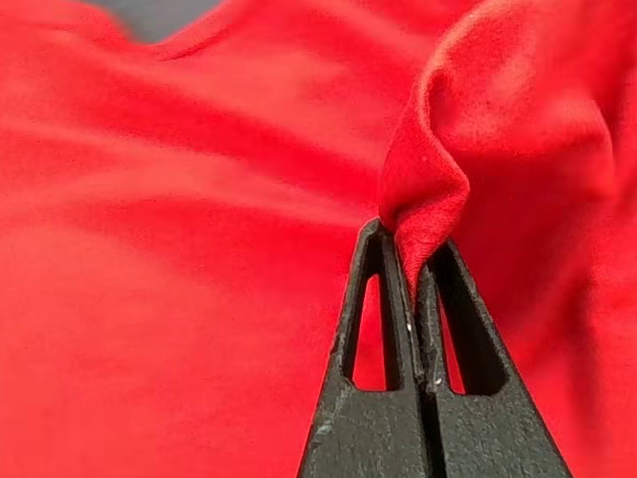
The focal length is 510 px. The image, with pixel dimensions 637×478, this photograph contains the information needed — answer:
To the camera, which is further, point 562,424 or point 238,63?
point 238,63

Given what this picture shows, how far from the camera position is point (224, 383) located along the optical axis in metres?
0.18

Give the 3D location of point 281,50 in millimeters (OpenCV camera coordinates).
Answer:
(-15, -78, 212)

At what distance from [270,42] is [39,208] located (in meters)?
0.12

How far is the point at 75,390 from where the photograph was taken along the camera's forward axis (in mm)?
202

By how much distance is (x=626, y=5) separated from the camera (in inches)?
5.84

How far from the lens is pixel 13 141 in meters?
0.24

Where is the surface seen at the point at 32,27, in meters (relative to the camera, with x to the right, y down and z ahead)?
(-0.133, -0.099, 0.248)

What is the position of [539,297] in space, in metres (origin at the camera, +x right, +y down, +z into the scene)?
(0.061, 0.016, 0.136)

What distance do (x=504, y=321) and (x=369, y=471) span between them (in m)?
0.08

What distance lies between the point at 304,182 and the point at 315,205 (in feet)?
0.04

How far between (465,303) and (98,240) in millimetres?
170

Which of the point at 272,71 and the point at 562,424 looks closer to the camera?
the point at 562,424

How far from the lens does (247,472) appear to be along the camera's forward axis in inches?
6.75

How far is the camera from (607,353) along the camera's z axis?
0.424 feet

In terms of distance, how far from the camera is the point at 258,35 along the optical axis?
217mm

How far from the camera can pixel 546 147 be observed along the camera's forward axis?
12.3cm

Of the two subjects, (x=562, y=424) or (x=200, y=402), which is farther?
(x=200, y=402)

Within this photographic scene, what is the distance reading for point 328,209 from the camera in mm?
184

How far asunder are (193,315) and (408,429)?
0.442 feet
